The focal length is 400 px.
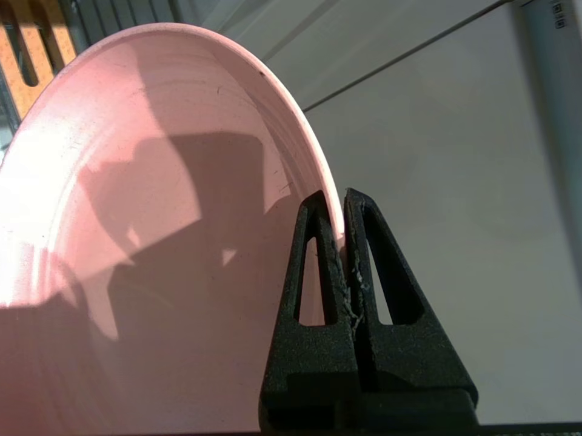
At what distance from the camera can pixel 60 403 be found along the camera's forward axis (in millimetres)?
187

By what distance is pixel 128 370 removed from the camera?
188 mm

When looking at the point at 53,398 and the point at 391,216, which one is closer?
the point at 53,398

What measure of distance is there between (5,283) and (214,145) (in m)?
0.122

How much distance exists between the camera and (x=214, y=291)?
173 mm

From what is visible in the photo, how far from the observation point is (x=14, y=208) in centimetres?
19.3

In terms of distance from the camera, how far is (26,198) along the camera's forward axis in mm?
195

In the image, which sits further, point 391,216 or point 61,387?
point 391,216

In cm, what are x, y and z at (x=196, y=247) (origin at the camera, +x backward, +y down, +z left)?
(-17.7, 1.3, 4.2)

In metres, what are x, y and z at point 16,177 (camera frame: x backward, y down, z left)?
(-0.191, -0.019, 0.129)

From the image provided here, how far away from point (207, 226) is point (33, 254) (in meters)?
0.095

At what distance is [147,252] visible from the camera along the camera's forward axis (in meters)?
0.189

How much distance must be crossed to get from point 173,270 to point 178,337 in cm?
3.1

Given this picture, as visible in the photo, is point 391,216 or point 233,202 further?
point 391,216

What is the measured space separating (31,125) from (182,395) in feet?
0.460

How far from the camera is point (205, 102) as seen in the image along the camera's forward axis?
16.7 centimetres

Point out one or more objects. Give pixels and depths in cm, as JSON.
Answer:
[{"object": "pink plate", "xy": [134, 241], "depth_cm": 19.2}]

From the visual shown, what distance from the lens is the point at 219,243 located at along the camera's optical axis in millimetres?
172
